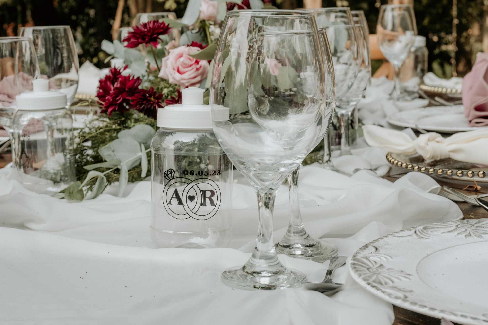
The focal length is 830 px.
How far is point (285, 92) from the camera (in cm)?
62.7
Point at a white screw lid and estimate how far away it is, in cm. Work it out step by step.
Position in the image: (187, 112)
Edges: (157, 121), (209, 105)
Apparent size = √((209 − 157)² + (121 − 105)²) = 54 px
Physical size ≈ 4.8 cm
Depth = focal length × physical size / apparent size = 830 × 4.8 / 54 = 73.8 cm
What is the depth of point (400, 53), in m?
1.74
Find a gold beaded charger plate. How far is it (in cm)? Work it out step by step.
Position in the image: (441, 91)
Edges: (418, 86), (462, 94)
Apparent size = √((462 − 418)² + (94 − 86)²) = 45 px
Physical size ≈ 9.2 cm
Depth = focal length × physical size / apparent size = 830 × 9.2 / 45 = 169.7 cm
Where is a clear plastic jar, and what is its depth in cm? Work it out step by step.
Position in the image: (190, 182)
Edges: (184, 90), (194, 248)
Apparent size = √((194 − 184)² + (248 − 90)²) = 158 px
Physical size ≈ 14.3 cm
Depth = focal length × physical size / apparent size = 830 × 14.3 / 158 = 75.1 cm
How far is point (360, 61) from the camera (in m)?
0.99
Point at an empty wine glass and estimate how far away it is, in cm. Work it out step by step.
Position in the image: (267, 117)
Edges: (263, 287), (272, 10)
Apparent size = √((272 − 263)² + (287 − 10)²) = 277 px
Physical size ≈ 21.4 cm
Depth = focal length × physical size / apparent size = 830 × 21.4 / 277 = 64.1 cm
